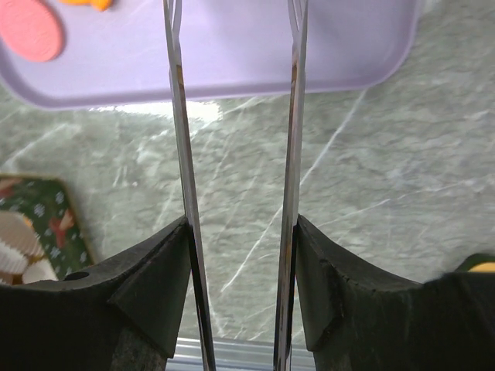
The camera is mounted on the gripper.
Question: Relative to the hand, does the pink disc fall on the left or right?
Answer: Left.

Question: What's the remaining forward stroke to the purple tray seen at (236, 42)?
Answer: About 13.9 cm.

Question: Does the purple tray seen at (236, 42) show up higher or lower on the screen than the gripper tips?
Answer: Higher.

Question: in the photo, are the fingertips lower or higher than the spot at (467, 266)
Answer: Higher.

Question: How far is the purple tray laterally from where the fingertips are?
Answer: Left by 0.8 cm.

